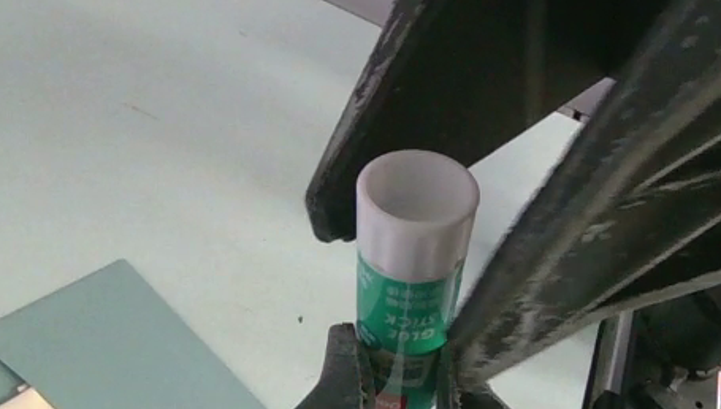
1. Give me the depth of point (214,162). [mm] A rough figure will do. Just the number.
528
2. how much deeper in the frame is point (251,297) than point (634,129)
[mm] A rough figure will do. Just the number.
362
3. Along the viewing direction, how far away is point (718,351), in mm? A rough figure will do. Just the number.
445
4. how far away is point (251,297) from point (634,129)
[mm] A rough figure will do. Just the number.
384
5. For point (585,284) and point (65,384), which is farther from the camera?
point (65,384)
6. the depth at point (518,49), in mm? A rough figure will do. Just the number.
137
